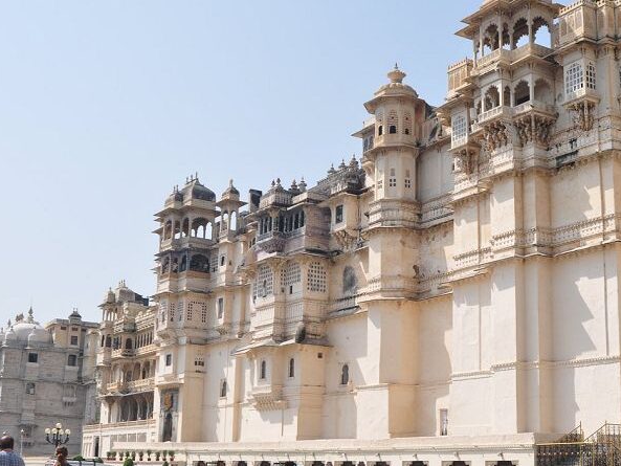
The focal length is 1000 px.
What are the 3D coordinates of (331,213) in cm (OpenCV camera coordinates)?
(103, -98, 4915)

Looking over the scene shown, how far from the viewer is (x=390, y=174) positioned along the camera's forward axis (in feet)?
143

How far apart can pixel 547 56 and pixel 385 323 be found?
13.4 metres

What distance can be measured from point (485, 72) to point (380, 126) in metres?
8.86

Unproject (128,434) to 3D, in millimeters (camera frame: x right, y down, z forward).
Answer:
(-12721, 14038, 69708)

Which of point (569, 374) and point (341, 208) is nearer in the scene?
point (569, 374)

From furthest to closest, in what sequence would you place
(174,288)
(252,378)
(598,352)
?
(174,288) > (252,378) > (598,352)

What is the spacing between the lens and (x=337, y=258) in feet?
159

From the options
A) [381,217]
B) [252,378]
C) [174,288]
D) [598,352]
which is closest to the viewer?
[598,352]

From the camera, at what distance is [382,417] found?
4128cm

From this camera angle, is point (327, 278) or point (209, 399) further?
point (209, 399)

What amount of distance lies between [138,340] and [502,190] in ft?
143

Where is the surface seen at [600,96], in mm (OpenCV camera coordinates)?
(9490, -4454, 32641)

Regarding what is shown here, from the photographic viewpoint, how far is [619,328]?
30.6 meters

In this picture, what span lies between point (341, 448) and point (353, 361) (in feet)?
20.9

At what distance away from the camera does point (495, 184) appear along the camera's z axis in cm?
3536

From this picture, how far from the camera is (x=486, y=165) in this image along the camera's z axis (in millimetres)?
37490

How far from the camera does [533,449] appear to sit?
3033cm

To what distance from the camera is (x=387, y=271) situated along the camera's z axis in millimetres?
42714

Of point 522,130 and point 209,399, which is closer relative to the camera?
point 522,130

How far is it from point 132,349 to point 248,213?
19.6 meters

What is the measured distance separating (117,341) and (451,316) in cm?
3986

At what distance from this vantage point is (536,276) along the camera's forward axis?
33269 millimetres
